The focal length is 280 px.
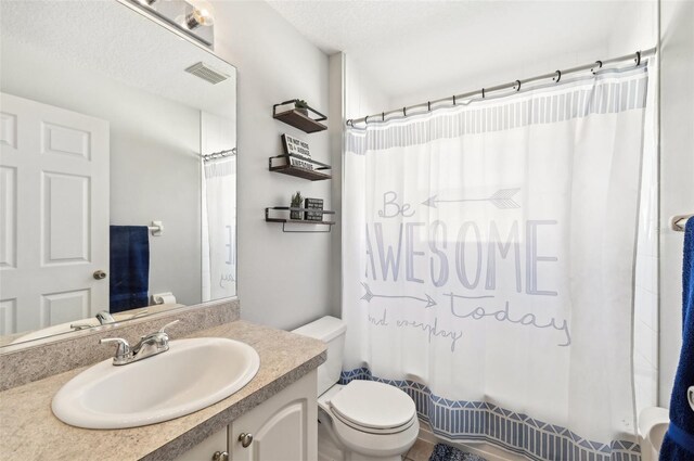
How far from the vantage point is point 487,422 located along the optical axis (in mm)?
1524

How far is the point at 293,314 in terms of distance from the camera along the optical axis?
66.0 inches

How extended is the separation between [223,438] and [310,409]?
333 mm

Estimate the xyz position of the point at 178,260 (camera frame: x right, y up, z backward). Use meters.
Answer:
(-0.67, -0.12, -1.14)

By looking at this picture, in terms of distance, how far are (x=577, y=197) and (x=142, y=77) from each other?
184cm

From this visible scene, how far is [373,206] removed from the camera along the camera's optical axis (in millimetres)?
1831

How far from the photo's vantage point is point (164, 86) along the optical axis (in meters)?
1.09

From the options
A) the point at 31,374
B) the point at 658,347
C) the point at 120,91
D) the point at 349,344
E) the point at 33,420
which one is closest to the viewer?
the point at 33,420

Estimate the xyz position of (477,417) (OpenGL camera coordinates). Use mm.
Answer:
(695, -992, -1513)

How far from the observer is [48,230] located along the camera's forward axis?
2.64 feet

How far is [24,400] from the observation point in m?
0.67

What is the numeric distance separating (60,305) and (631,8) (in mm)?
2658

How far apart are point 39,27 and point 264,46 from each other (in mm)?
914

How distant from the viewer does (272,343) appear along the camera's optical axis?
1016 millimetres

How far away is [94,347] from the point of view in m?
0.87

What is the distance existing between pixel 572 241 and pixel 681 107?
1.98 ft

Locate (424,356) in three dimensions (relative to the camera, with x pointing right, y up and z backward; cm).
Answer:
(46, -74, -167)

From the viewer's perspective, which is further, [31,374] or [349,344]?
[349,344]

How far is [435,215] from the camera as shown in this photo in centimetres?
162

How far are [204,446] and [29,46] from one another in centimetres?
115

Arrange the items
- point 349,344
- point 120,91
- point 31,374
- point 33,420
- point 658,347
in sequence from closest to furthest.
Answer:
1. point 33,420
2. point 31,374
3. point 120,91
4. point 658,347
5. point 349,344

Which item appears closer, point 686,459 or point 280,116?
point 686,459

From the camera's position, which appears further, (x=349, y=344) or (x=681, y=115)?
(x=349, y=344)
